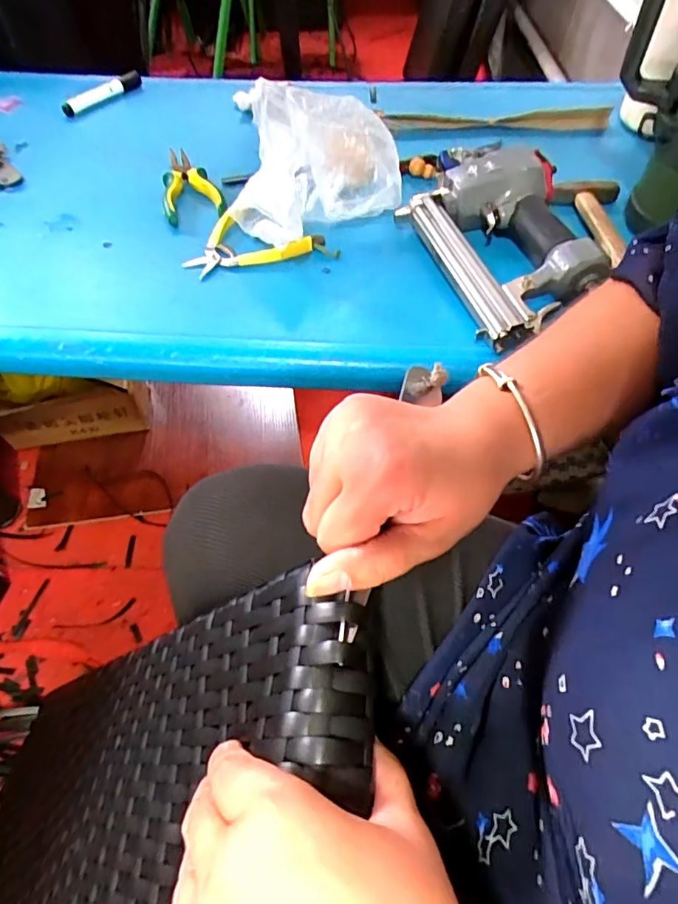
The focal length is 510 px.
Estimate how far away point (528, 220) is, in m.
0.488
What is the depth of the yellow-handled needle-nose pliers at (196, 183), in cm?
60.9
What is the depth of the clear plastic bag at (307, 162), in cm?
54.2
